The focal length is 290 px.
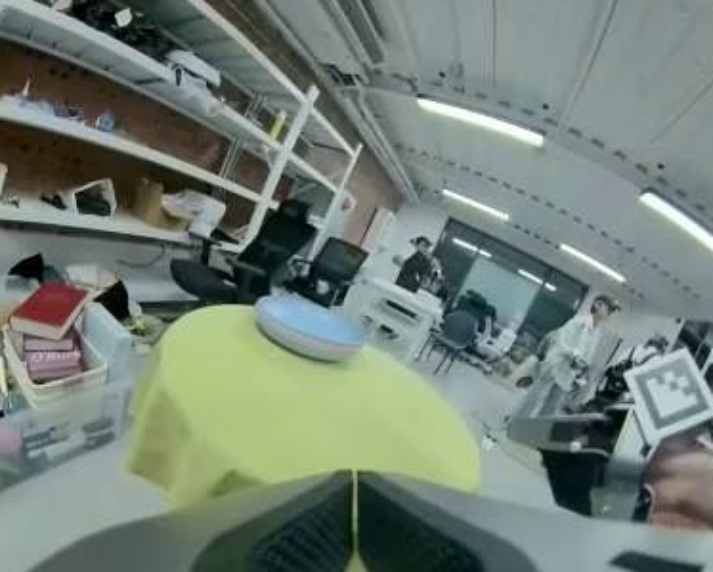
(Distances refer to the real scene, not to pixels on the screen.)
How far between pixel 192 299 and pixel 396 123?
3.67m

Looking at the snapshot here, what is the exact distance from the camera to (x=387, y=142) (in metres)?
3.95

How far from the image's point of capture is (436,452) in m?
0.39

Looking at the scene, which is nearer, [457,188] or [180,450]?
[180,450]

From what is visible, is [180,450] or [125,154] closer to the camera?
[180,450]

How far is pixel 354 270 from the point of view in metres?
2.74

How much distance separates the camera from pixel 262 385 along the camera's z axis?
14.81 inches

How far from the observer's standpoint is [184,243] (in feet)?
7.74

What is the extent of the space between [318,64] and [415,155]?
2.51 meters

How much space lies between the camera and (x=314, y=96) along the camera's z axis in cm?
214.9

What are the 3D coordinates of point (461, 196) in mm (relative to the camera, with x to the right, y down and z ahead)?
(1792, -1579, 4802)

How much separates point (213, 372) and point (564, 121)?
3222 mm

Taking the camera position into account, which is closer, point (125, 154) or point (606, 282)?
point (125, 154)

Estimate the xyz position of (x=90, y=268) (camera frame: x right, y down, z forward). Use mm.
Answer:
(-1509, -153, 1314)

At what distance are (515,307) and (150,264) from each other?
217.80 inches

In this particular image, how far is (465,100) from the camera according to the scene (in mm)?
2632

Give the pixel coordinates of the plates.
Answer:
(314,328)

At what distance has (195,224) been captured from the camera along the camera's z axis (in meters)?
1.81
